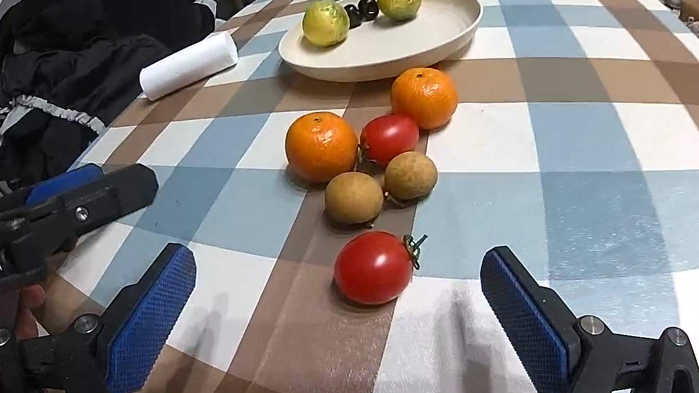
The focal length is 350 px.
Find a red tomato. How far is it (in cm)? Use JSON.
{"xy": [389, 135], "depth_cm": 18.8}
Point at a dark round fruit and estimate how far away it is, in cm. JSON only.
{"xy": [367, 6], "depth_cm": 37.0}
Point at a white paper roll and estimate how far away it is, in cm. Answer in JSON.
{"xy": [213, 55], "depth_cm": 38.3}
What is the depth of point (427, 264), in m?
0.148
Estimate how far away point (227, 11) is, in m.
2.125
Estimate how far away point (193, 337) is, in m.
0.148
